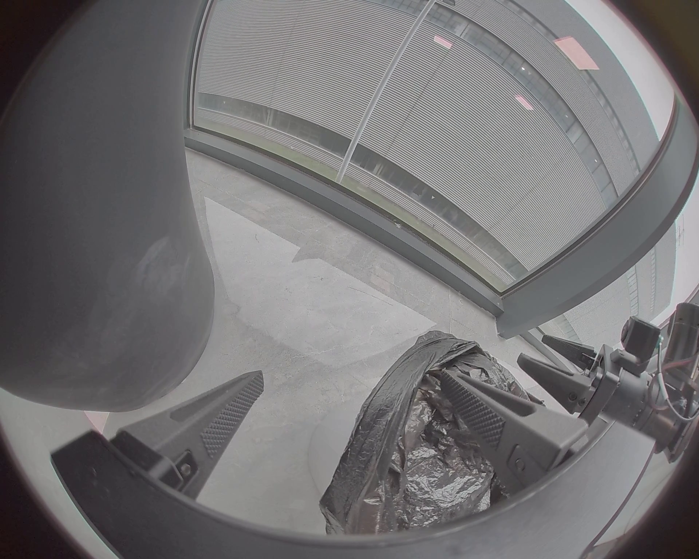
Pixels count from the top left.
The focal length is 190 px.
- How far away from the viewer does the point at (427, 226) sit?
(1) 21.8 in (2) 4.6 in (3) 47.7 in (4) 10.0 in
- (1) 21.8 in
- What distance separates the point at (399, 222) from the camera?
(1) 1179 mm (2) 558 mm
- (2) 558 mm
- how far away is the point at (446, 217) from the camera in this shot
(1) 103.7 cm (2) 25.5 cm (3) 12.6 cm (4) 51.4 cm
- (4) 51.4 cm
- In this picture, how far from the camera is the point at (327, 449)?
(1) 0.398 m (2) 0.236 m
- (2) 0.236 m
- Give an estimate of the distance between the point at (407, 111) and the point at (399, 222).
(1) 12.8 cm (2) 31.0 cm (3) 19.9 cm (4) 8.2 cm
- (2) 31.0 cm
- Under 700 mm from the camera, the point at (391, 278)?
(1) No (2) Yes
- (2) Yes
